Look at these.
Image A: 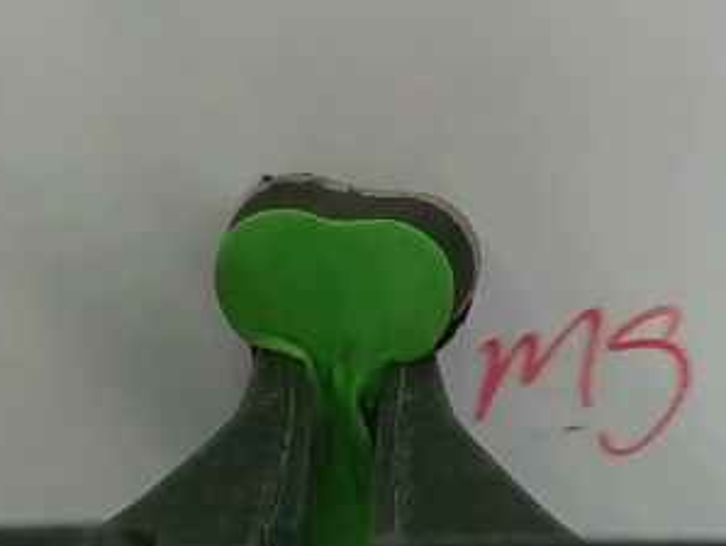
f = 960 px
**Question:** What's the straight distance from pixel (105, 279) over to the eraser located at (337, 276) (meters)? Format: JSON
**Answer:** {"answer_m": 0.045}

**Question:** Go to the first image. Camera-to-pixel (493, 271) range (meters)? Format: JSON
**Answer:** {"answer_m": 0.157}

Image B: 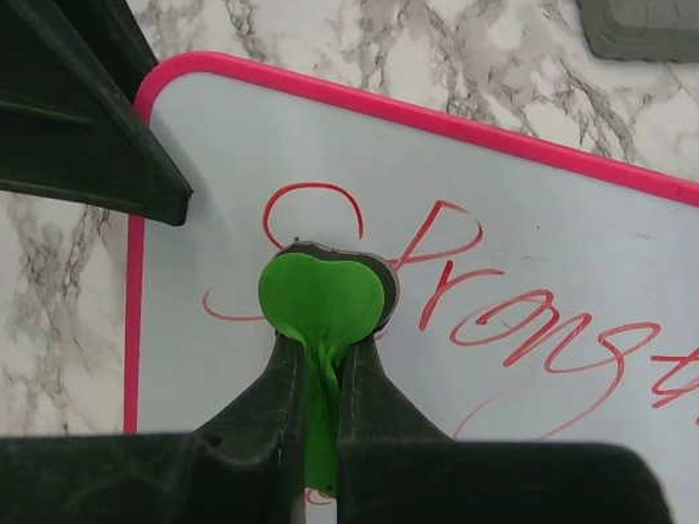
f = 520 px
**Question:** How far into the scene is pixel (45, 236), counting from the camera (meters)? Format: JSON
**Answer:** {"answer_m": 0.356}

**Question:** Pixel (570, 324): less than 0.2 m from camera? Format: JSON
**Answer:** {"answer": true}

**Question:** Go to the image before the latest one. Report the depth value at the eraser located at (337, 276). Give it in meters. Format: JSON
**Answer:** {"answer_m": 0.130}

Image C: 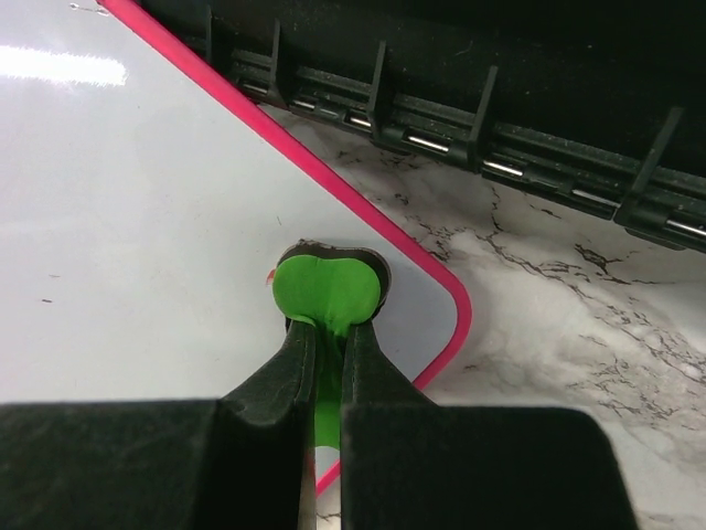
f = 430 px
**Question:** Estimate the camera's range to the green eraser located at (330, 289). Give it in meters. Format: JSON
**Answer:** {"answer_m": 0.126}

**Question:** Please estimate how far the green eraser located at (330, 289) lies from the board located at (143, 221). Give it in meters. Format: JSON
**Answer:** {"answer_m": 0.067}

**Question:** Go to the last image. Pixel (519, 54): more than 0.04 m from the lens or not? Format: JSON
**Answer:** {"answer": true}

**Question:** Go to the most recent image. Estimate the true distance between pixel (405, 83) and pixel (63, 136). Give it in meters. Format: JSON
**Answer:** {"answer_m": 0.104}

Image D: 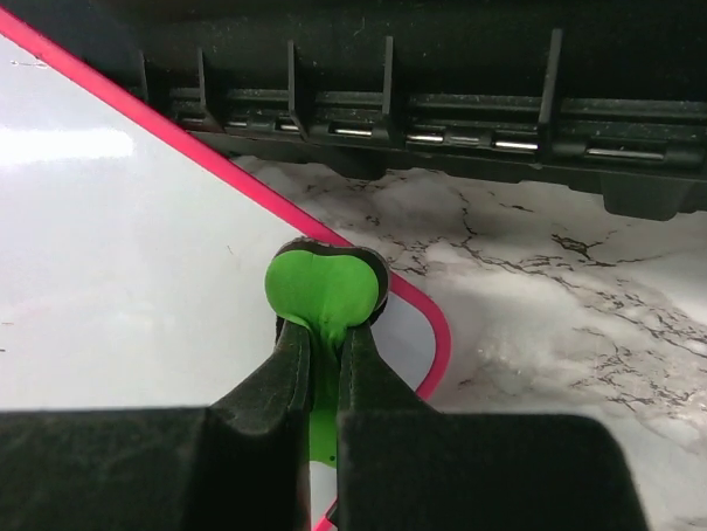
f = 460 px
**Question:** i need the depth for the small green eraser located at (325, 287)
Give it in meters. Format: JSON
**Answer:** {"answer_m": 0.126}

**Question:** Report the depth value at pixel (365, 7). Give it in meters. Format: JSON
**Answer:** {"answer_m": 0.086}

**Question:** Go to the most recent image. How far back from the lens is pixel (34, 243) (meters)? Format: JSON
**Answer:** {"answer_m": 0.129}

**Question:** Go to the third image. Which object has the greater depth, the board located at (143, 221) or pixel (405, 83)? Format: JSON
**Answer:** {"answer": "board located at (143, 221)"}

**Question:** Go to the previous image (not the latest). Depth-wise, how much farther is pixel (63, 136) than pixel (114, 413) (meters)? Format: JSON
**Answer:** {"answer_m": 0.096}

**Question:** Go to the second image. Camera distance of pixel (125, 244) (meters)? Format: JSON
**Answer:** {"answer_m": 0.359}

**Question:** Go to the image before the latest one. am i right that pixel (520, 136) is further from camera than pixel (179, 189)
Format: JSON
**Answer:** {"answer": false}

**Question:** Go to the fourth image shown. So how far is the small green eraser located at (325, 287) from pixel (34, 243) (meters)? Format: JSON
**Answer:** {"answer_m": 0.084}

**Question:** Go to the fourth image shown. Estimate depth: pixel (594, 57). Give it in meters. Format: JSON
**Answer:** {"answer_m": 0.075}

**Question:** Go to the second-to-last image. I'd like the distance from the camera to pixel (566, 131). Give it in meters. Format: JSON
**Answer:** {"answer_m": 0.087}

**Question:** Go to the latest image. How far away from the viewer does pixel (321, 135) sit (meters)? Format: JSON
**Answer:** {"answer_m": 0.110}

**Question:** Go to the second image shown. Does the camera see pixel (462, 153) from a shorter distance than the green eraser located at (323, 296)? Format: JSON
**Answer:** {"answer": false}

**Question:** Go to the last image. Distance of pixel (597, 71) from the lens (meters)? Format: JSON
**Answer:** {"answer_m": 0.077}

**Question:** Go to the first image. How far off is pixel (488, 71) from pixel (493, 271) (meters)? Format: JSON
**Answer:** {"answer_m": 0.034}

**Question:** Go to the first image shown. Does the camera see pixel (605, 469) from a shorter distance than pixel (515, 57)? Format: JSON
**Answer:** {"answer": false}

